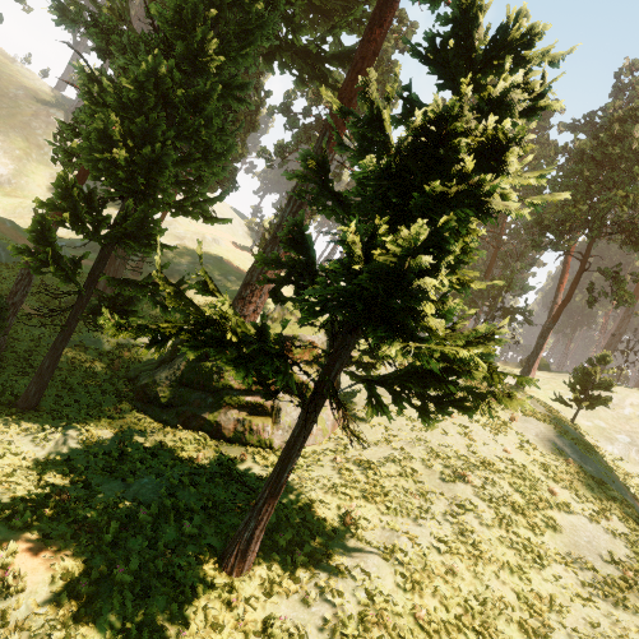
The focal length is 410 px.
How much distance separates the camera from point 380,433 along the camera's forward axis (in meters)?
20.2

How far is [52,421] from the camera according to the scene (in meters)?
17.1

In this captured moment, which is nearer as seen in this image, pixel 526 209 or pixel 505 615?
pixel 526 209

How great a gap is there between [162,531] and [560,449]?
19.3m

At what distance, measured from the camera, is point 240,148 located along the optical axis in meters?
38.0

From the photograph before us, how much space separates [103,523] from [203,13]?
17.9 m

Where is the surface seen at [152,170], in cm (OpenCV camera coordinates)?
(-640, -574, 1497)

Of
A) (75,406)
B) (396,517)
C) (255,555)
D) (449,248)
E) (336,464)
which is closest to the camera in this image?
(449,248)

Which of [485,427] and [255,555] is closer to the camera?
[255,555]

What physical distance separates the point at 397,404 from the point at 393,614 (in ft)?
17.8

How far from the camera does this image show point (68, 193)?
553 inches

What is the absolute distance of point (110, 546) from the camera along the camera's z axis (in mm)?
10622

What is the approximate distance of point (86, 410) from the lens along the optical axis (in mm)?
18594

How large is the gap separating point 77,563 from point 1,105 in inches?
3028

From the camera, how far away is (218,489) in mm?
14215

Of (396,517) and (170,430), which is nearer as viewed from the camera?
(396,517)

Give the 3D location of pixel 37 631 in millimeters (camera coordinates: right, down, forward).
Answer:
(-5521, 6059, 8316)

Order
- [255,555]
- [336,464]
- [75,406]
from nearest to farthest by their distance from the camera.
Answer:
[255,555], [336,464], [75,406]

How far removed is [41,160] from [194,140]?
5658 centimetres

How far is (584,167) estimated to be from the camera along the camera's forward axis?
31112 mm

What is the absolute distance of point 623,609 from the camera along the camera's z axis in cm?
1363

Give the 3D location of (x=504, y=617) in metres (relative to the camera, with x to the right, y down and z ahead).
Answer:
(5.22, 8.39, 12.51)

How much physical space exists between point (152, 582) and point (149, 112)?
1507 cm
